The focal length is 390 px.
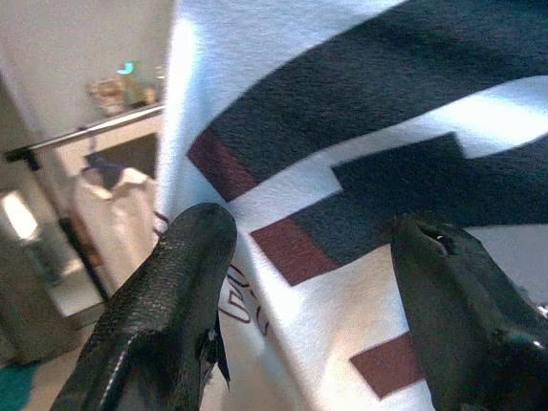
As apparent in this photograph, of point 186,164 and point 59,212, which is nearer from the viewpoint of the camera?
point 186,164

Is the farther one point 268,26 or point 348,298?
point 348,298

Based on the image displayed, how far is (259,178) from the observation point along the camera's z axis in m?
0.105

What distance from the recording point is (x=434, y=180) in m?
0.096

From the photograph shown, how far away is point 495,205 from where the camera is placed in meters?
0.096

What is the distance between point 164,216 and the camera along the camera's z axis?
10.7 centimetres

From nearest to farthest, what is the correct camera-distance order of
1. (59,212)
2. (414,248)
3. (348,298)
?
(414,248), (348,298), (59,212)

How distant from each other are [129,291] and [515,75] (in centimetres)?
9.2

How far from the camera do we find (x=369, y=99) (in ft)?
0.300

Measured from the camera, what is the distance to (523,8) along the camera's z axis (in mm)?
80

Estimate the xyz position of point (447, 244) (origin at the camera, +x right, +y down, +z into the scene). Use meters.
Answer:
(0.035, 0.008, 0.078)

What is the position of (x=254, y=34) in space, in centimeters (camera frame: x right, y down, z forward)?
(-0.4, -3.9, 8.8)

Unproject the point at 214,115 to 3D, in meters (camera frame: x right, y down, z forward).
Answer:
(-0.015, -0.023, 0.098)

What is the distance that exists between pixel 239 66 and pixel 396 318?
0.083 meters

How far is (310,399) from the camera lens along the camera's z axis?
12.8cm

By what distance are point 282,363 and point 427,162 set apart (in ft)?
0.254

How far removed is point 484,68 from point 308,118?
0.135 feet

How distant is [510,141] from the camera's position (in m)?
0.089

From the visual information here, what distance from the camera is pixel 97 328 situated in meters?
0.062

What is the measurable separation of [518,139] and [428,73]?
27mm

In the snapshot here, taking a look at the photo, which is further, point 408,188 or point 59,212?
point 59,212

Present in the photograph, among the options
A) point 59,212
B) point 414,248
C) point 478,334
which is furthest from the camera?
point 59,212

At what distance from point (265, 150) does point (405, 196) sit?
0.126 feet
